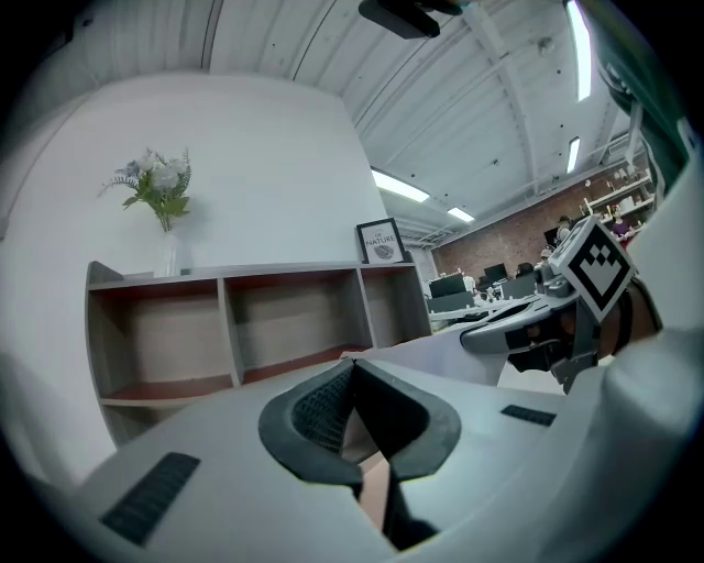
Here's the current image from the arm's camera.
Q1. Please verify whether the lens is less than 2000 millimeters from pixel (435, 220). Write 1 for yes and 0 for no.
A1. 0

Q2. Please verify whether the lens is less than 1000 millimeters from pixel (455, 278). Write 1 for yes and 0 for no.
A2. 0

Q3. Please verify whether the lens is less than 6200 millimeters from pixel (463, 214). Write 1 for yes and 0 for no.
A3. 1

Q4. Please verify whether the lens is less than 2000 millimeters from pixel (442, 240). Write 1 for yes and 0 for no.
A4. 0

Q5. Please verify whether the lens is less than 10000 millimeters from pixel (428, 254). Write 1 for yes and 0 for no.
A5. 1

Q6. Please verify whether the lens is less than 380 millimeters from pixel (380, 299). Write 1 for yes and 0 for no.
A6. 0

